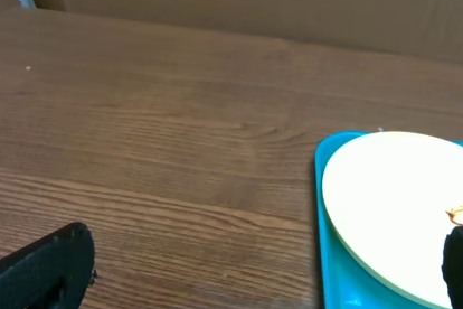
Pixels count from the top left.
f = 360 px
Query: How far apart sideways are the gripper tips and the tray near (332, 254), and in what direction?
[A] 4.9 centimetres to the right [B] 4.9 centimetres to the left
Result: [A]
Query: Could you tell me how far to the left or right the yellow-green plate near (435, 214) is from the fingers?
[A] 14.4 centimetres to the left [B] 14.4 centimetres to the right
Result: [B]
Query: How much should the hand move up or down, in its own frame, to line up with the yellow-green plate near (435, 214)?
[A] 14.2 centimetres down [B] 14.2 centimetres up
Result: [A]
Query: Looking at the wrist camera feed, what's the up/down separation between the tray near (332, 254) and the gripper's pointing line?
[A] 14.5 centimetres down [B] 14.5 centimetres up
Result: [A]
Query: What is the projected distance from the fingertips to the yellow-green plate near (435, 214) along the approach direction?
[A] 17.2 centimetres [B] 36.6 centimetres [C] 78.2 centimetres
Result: [A]
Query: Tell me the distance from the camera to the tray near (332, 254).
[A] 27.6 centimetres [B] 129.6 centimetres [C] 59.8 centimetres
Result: [A]
